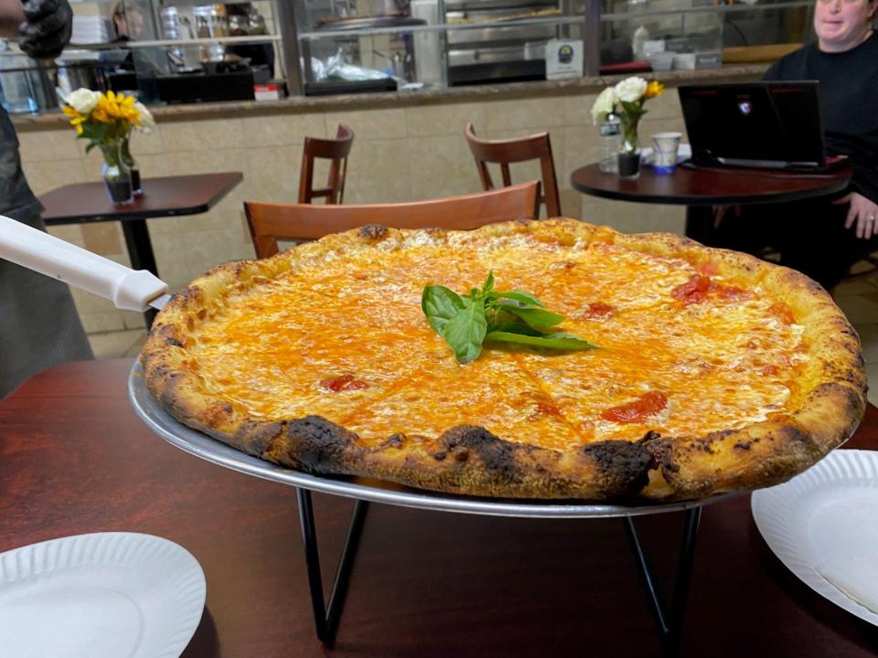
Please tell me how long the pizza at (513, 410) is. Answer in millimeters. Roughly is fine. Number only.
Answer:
507
